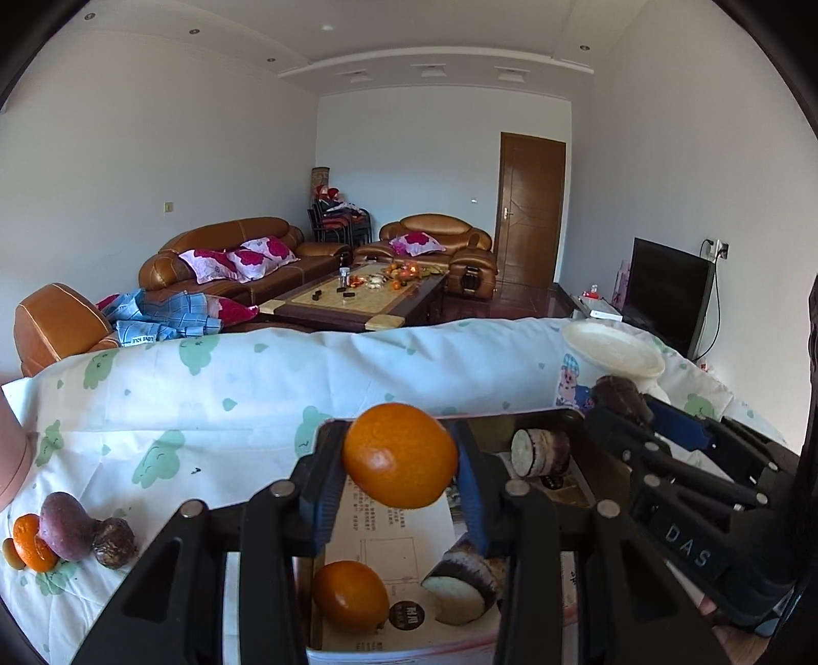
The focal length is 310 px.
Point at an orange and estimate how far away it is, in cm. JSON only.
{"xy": [399, 453], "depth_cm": 9.2}
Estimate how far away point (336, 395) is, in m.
0.26
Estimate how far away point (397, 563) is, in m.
0.15
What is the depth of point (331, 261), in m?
3.07
